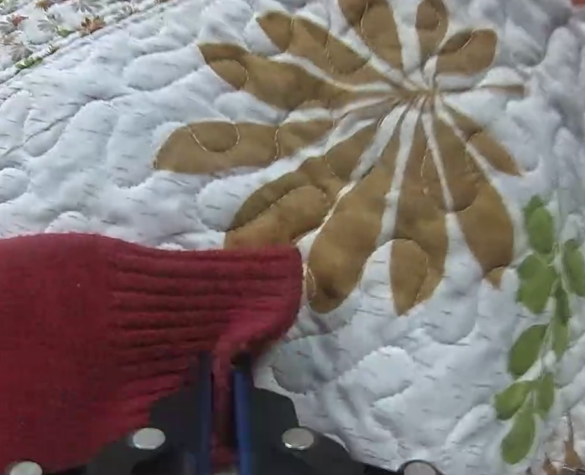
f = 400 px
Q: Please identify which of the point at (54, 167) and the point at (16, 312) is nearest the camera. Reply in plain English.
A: In the comparison between the point at (54, 167) and the point at (16, 312), the closer to the camera is the point at (16, 312).
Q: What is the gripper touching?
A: Red ribbed knit fabric
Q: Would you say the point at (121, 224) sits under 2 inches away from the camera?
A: no
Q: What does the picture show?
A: A dark gripper is at the ribbed end of a red knitted garment, which lies on a white quilt with brown and green plant designs.
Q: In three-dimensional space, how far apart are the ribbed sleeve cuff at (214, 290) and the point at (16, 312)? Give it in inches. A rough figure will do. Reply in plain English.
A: The Euclidean distance from the ribbed sleeve cuff at (214, 290) to the point at (16, 312) measures 2 inches.
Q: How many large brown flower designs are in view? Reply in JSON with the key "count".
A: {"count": 1}
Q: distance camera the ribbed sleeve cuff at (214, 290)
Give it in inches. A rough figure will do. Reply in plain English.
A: The estimated depth of the ribbed sleeve cuff at (214, 290) from the camera is 4 inches.
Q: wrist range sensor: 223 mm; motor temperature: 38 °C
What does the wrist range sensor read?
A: 223 mm
